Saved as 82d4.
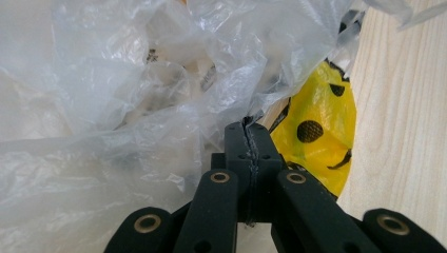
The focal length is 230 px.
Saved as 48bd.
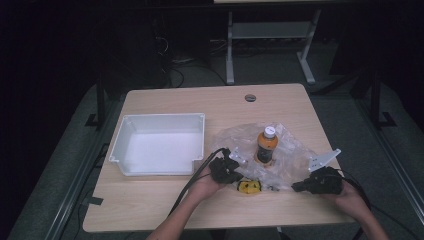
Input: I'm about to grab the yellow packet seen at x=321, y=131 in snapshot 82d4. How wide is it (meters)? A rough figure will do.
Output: Approximately 0.03 meters
